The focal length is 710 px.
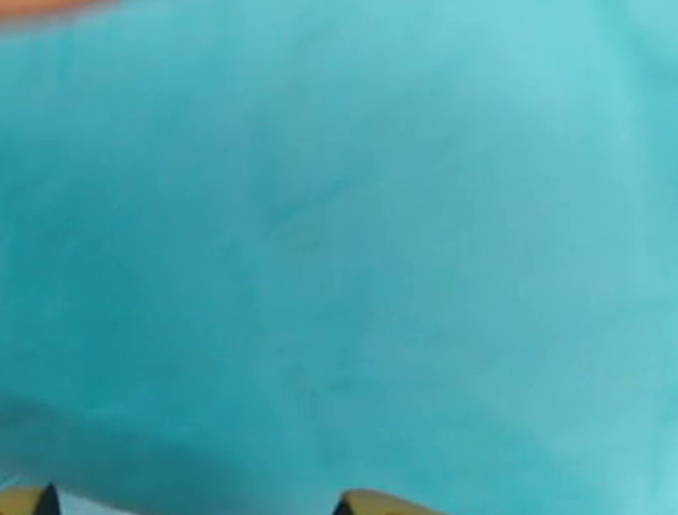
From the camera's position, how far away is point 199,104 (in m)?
0.177

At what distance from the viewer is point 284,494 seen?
0.176 metres

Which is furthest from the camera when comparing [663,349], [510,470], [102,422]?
[663,349]

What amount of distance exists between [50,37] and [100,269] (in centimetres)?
6.2

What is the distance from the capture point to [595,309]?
209 mm

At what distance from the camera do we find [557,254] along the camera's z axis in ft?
0.669

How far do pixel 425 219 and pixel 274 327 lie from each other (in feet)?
0.166

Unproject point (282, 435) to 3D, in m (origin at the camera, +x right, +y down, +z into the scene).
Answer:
(-0.013, 0.046, 0.177)

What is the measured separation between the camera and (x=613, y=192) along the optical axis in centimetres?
21.3

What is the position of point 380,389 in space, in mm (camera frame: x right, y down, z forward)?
(12, 35, 186)

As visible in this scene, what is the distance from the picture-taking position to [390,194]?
189 mm

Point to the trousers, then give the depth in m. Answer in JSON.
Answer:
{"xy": [325, 219], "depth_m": 0.184}

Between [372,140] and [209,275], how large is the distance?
2.22 inches

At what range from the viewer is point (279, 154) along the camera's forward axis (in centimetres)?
18.2

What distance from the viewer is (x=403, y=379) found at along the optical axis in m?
0.187

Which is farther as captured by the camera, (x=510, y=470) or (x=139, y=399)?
(x=510, y=470)

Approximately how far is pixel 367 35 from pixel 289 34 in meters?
0.022
